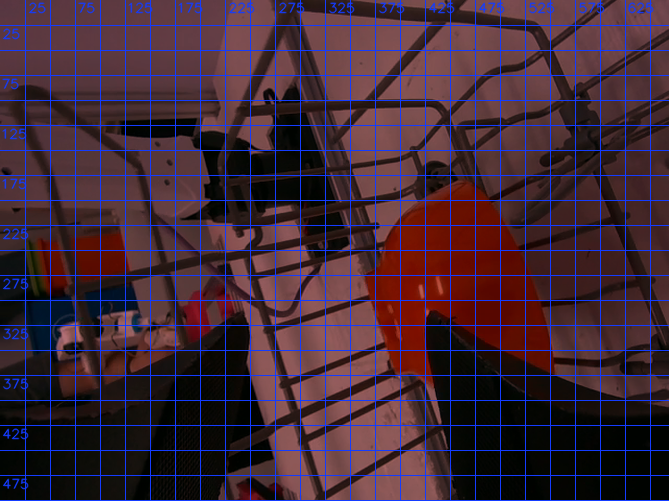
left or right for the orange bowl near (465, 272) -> right
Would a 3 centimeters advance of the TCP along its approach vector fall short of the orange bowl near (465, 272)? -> nope
